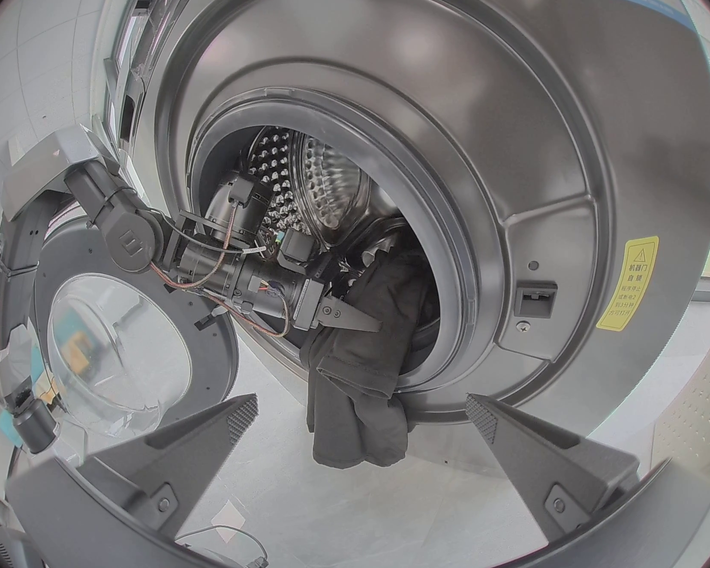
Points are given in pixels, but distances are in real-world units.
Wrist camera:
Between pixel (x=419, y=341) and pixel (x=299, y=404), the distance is 53.4 centimetres.
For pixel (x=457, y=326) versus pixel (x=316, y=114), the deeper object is pixel (x=457, y=326).
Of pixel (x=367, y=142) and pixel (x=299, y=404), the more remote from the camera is pixel (x=299, y=404).
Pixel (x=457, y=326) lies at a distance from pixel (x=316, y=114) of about 15.0 centimetres.
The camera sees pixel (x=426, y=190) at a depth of 9.8 centimetres.
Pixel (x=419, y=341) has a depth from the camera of 25.2 centimetres.
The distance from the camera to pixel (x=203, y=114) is 12.7 centimetres.
